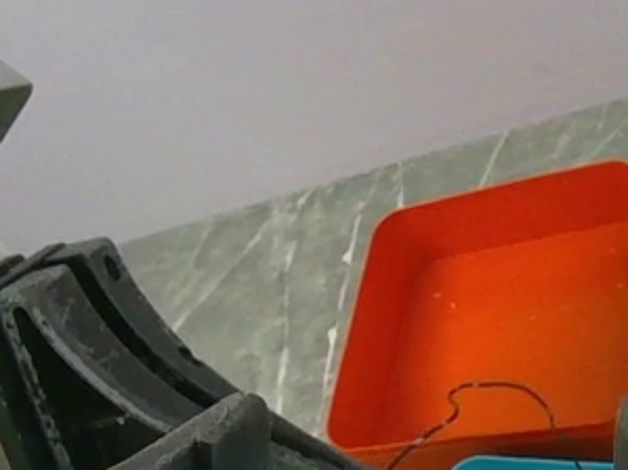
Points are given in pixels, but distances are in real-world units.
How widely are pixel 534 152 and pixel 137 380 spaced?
19.15 inches

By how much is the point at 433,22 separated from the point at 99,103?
11.34 inches

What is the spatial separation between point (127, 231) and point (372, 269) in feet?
1.172

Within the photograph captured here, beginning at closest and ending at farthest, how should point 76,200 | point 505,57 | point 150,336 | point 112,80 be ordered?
point 150,336 → point 505,57 → point 112,80 → point 76,200

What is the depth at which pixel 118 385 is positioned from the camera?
0.747 feet

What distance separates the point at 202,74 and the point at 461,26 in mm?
207

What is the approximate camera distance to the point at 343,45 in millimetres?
682

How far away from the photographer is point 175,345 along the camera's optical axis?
26.0cm

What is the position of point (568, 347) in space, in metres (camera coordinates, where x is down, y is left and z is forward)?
(0.068, -0.154, 0.532)

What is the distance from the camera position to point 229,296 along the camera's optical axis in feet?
2.461

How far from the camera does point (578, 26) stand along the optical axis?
0.623 meters

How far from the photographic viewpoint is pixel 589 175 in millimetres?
545

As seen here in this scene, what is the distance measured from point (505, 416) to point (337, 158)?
30.6cm

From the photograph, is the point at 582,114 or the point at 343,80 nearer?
the point at 582,114

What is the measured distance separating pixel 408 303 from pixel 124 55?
296 mm

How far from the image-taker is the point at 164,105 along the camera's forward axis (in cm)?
76.4

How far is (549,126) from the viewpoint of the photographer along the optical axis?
2.213 ft

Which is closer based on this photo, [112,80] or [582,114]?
[582,114]

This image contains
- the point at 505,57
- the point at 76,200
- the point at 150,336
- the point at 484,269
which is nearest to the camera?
the point at 150,336

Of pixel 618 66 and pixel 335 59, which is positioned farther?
pixel 335 59

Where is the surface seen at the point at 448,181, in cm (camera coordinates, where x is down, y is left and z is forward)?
(-4.1, -10.4, 69.5)

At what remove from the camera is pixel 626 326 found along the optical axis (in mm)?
517

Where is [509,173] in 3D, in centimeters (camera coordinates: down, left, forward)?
(-4.6, -14.5, 66.5)
